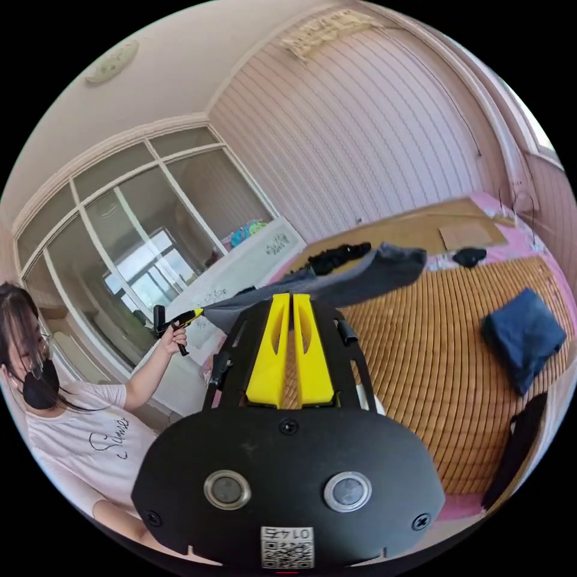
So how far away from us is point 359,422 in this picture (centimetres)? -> 4.3 cm.
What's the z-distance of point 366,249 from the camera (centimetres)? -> 122.8 cm.
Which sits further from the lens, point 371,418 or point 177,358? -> Point 177,358.
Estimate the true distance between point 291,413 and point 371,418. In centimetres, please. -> 2.7 cm.
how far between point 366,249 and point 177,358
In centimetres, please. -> 178.6 cm.
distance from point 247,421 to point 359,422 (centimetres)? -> 3.7 cm.
